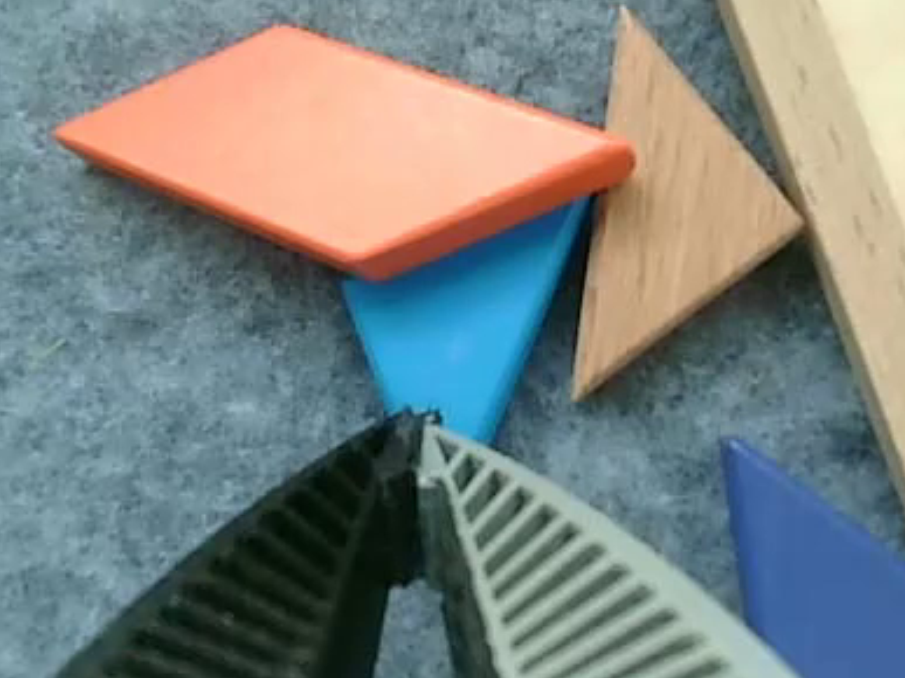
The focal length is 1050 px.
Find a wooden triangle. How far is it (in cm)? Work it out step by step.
Position in the image: (698, 213)
Edges: (600, 204), (799, 230)
Apparent size = √((799 − 600)² + (230 − 204)²) = 201 px
Actual size ≈ 2.2 cm
Distance from the camera = focal length × actual size / apparent size = 1050 × 2.2 / 201 = 11.5 cm
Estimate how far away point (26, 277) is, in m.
0.142
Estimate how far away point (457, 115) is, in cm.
11.9
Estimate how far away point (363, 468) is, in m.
0.113
